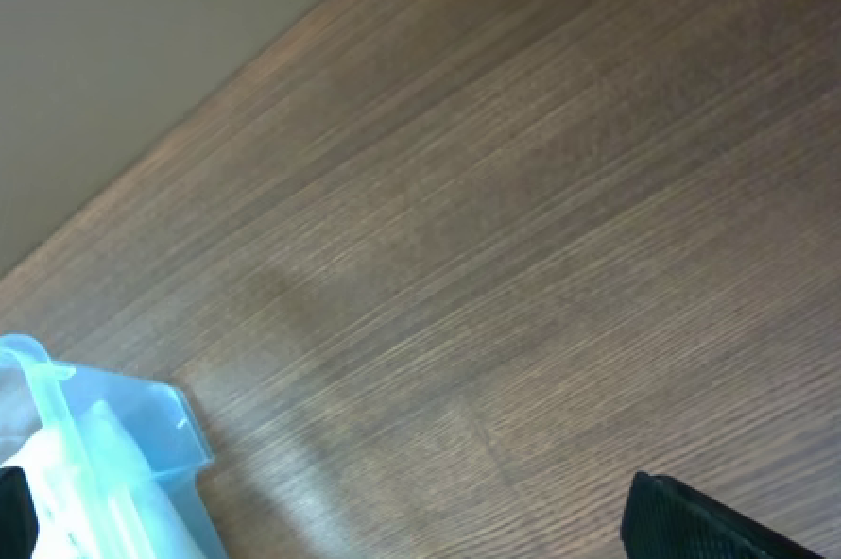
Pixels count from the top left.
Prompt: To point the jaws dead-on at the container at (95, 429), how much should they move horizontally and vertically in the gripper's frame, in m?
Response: left 0.127 meters, down 0.128 meters

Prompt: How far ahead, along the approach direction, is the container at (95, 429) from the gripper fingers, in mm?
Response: roughly 176 millimeters

